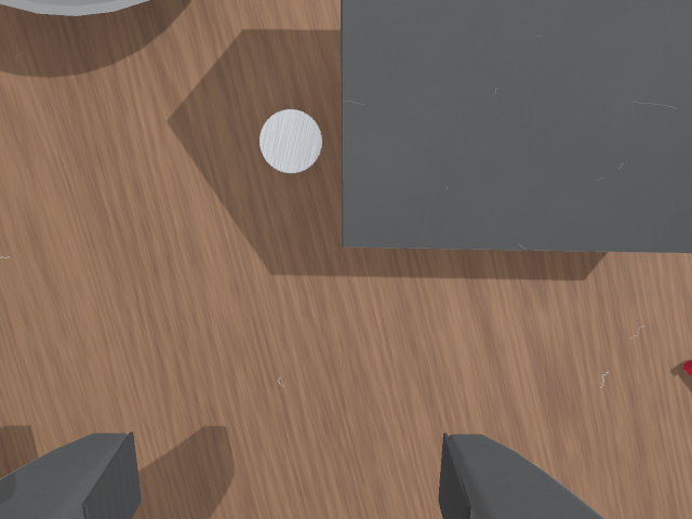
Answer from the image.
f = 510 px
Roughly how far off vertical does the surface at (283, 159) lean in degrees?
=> 90
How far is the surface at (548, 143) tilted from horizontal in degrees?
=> 31
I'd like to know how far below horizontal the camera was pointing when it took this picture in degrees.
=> 84
